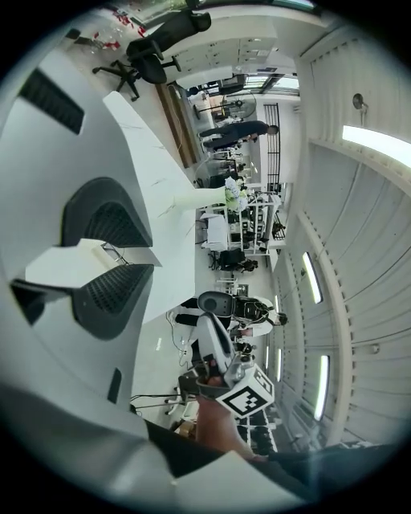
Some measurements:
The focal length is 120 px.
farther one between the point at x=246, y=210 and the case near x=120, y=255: the point at x=246, y=210
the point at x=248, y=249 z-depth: 4.19 metres
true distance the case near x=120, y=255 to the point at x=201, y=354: 0.29 metres
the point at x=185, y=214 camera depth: 0.63 metres
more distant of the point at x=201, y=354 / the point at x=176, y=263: the point at x=176, y=263
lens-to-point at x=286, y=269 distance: 4.30 metres
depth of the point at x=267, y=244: 3.75 metres
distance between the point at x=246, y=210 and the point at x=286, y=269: 2.98 metres
